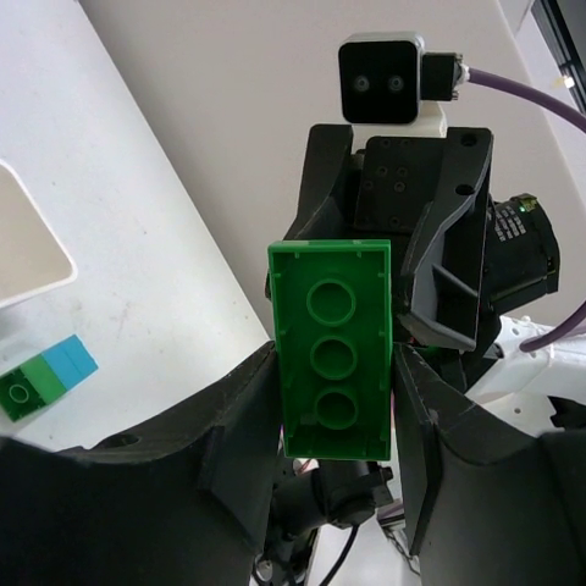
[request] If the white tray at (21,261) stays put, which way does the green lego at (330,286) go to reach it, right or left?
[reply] left
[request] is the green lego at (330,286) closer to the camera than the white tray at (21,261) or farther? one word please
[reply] closer
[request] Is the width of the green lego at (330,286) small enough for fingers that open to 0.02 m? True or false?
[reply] False
